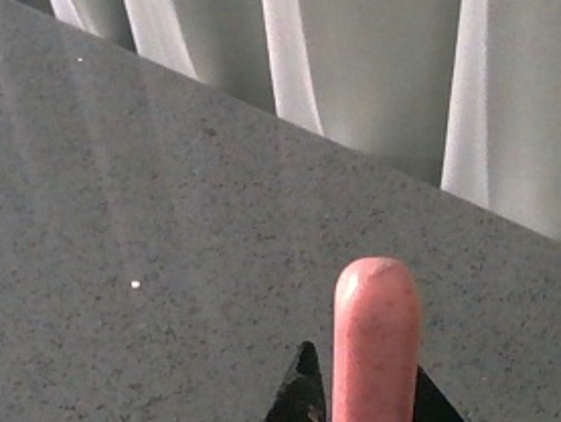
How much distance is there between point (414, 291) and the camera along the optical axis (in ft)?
0.252

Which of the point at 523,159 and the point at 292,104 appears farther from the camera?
the point at 292,104

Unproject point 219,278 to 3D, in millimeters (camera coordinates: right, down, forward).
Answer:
(-35, 39, 470)

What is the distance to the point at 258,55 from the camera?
0.569 meters

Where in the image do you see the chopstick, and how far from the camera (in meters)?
(373, 380), 0.076 meters

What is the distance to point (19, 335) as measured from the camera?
1.495 feet

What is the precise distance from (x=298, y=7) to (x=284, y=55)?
0.047 m

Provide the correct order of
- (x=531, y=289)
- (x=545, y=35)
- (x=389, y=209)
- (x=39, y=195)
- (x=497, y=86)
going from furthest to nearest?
1. (x=39, y=195)
2. (x=389, y=209)
3. (x=531, y=289)
4. (x=497, y=86)
5. (x=545, y=35)

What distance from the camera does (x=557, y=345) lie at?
1.365 ft

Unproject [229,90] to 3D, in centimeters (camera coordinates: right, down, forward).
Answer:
(-3.8, -9.1, 60.8)

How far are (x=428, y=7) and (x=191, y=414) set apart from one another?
25.7 cm

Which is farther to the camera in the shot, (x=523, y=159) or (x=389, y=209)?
(x=389, y=209)

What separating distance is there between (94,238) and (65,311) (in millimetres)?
59

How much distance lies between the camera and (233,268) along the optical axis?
47.6 centimetres

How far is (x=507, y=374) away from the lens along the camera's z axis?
407mm

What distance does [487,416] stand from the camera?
392mm

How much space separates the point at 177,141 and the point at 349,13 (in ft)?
0.533

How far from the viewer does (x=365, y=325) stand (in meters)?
0.075
